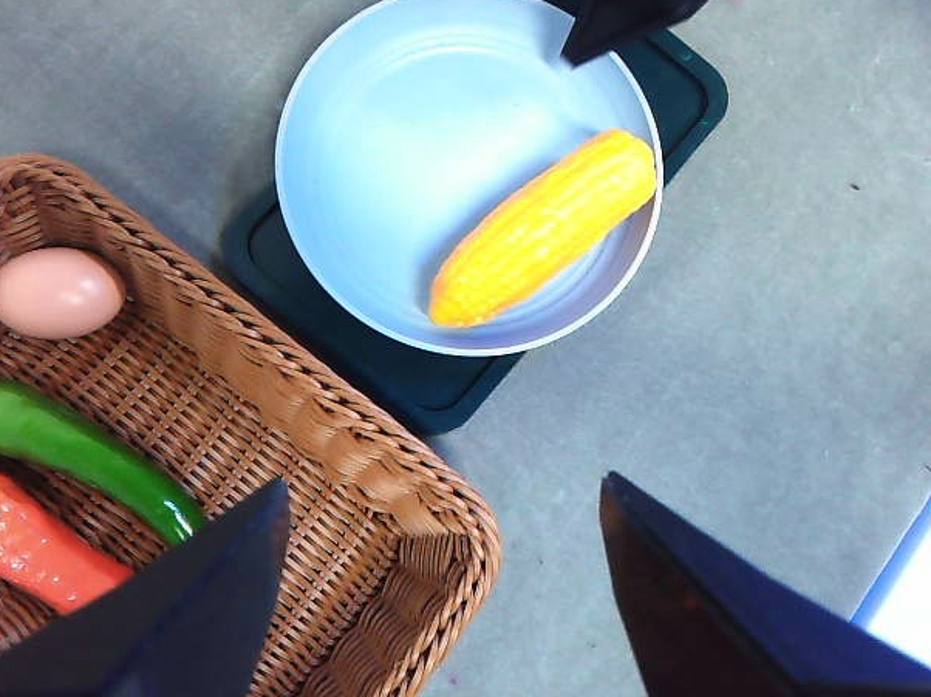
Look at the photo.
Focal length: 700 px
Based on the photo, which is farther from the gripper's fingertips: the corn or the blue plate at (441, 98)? blue plate
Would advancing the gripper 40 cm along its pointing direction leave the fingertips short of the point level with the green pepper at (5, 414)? no
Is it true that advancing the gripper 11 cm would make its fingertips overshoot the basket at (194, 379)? no
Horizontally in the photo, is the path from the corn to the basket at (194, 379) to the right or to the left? left
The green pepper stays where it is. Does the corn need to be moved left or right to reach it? left
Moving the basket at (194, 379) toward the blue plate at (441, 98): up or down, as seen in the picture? up
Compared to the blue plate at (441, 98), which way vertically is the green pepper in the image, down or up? down
